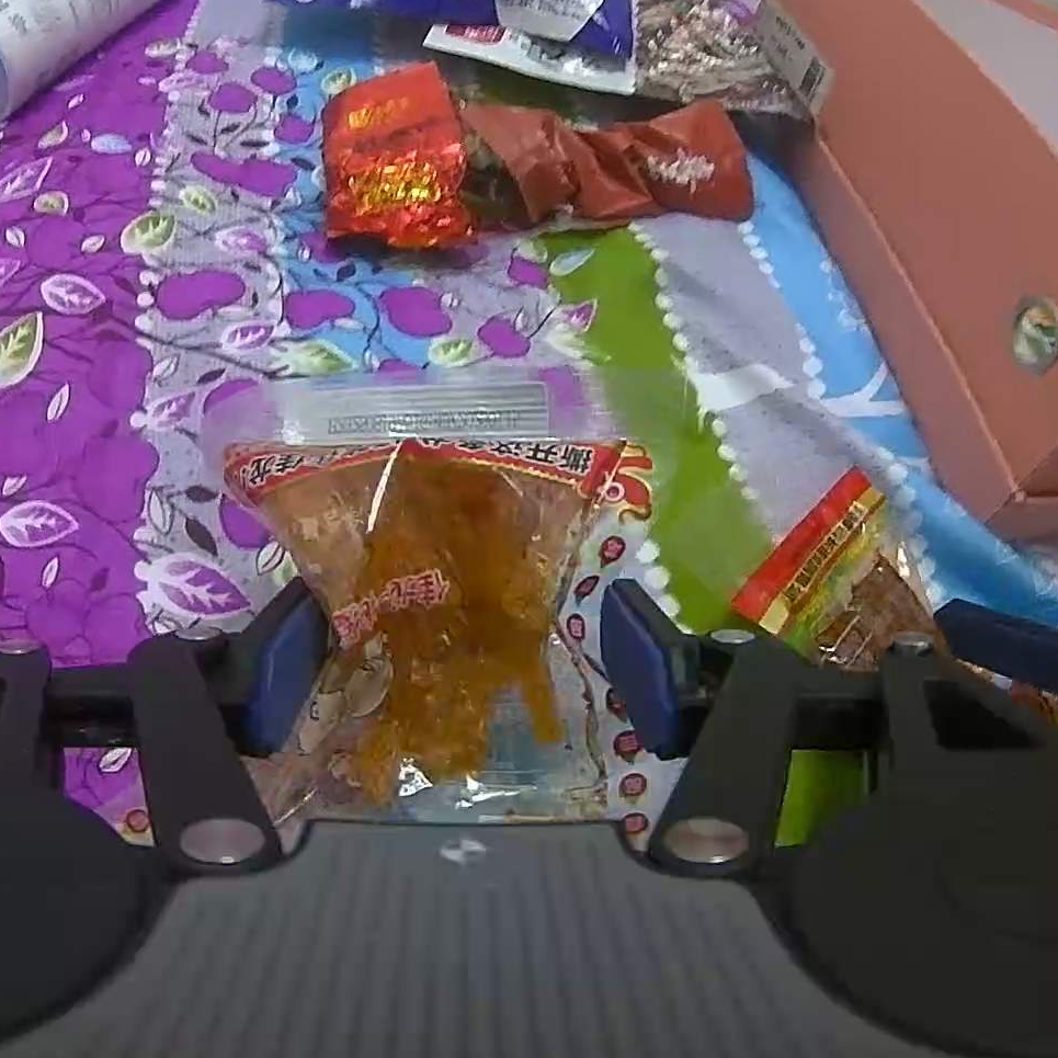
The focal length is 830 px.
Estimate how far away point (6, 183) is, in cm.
26.5
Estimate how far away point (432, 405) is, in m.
0.160
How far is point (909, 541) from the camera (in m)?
0.249
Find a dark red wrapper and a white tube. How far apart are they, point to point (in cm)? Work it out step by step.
Dark red wrapper: pixel (391, 129), depth ≈ 31.2 cm
White tube: pixel (8, 36), depth ≈ 27.0 cm
Difference in the image plane ≈ 16.0 cm
Depth difference = 31.2 - 27.0 = 4.2 cm
Total distance = sqrt(difference in the image plane^2 + depth difference^2) = sqrt(16.0^2 + 4.2^2) = 16.5 cm
